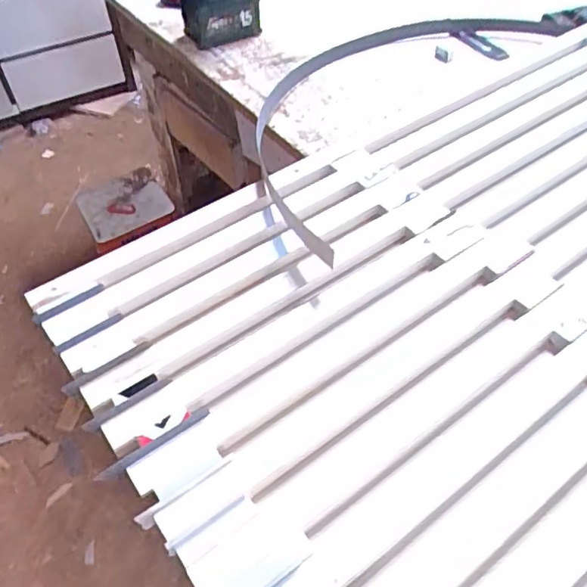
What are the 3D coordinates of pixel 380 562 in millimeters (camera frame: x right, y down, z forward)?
(69, 212, 444)

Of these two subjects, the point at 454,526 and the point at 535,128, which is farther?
the point at 535,128

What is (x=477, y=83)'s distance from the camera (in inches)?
39.35

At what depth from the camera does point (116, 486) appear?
1494mm

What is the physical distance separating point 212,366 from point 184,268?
150 millimetres

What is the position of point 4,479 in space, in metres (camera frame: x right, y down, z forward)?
(-0.842, 0.542, 1.642)

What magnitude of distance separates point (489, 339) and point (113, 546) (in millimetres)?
1192

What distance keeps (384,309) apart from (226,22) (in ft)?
2.606

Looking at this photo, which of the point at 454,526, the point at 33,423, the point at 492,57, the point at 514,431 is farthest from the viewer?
the point at 33,423

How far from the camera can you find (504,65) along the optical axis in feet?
3.463

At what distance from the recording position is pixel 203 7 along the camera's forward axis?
1.088 metres

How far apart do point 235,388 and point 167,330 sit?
0.108 m

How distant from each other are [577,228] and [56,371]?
1676mm

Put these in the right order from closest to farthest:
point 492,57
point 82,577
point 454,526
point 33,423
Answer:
point 454,526 → point 492,57 → point 82,577 → point 33,423

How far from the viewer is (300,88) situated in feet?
3.286

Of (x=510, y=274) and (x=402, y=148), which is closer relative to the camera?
(x=510, y=274)

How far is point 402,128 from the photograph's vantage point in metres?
0.826

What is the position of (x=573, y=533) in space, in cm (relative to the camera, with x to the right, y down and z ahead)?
(22.5, 19.4, 45.5)

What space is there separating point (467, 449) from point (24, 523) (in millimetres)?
1378

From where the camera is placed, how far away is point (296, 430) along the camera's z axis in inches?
20.45

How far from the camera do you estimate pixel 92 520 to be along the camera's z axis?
145.5 centimetres

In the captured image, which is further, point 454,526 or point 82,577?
point 82,577

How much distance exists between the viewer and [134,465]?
0.488 meters
